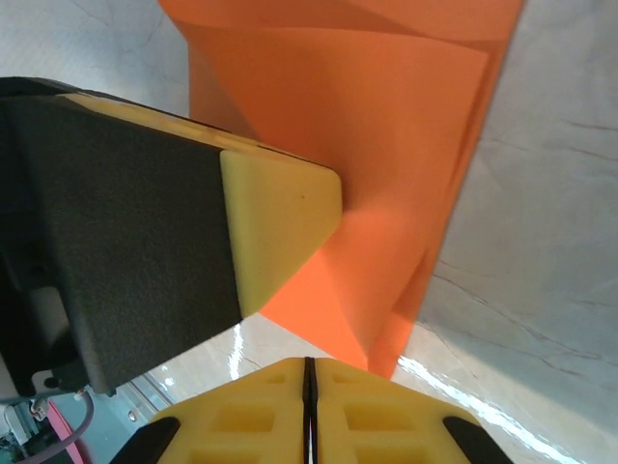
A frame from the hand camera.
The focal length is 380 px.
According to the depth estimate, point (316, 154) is 104 mm from the camera.
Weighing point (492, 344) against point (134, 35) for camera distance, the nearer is point (492, 344).
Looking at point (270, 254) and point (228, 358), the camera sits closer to point (270, 254).
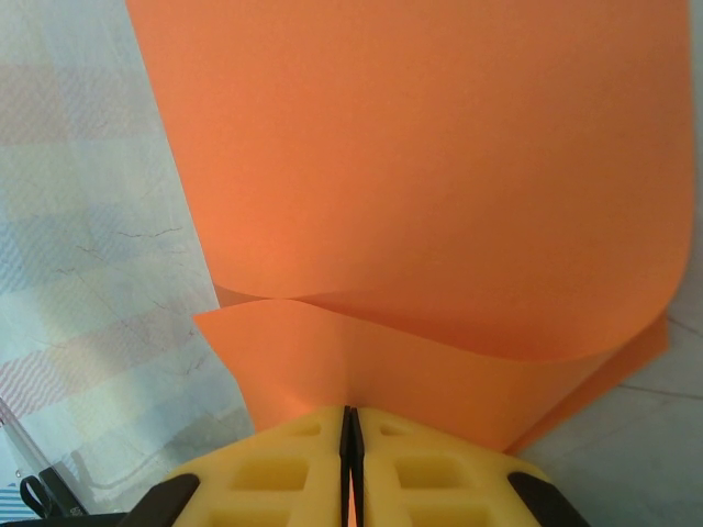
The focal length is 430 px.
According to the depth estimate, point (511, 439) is 69 mm from the camera.
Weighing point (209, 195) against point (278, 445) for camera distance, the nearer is point (278, 445).
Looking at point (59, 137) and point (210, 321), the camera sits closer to point (210, 321).
